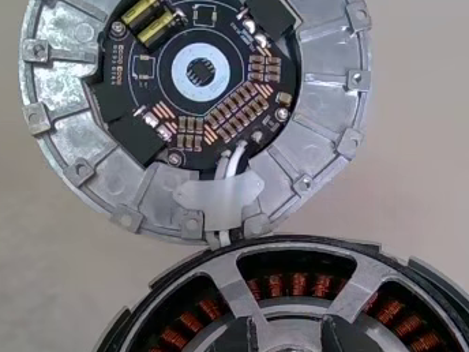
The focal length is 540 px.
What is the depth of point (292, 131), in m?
0.122
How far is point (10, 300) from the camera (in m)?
0.211
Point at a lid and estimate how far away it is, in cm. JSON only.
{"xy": [198, 59], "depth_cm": 12.2}
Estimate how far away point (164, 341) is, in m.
0.108
